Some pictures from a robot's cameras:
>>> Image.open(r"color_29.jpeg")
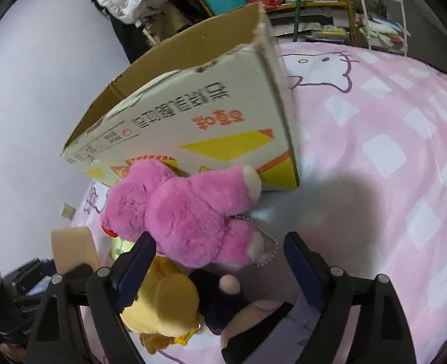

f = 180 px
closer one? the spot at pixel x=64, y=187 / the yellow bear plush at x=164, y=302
The yellow bear plush at x=164, y=302
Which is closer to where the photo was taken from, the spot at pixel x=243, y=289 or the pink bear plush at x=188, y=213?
The pink bear plush at x=188, y=213
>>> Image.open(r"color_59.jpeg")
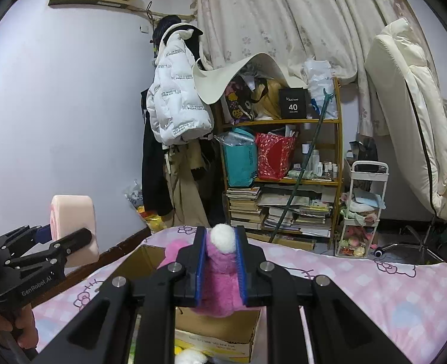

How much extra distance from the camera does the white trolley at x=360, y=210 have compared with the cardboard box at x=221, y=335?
44.7 cm
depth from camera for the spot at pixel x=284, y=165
95.6 cm
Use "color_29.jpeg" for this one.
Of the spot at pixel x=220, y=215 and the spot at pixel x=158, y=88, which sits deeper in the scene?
The spot at pixel x=220, y=215
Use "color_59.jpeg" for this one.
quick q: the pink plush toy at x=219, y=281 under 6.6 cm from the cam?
No
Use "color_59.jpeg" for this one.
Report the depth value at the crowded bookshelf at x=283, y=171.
96.8 cm
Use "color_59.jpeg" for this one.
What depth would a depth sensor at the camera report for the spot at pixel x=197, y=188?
113.7 cm
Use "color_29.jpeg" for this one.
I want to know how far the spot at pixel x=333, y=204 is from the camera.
11.8 cm
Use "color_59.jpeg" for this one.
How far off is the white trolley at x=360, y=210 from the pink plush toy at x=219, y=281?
86.7 cm
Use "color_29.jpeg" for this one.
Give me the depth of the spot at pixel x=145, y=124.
8.9 cm
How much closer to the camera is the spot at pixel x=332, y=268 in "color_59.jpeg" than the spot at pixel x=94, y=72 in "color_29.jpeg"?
40.6 cm
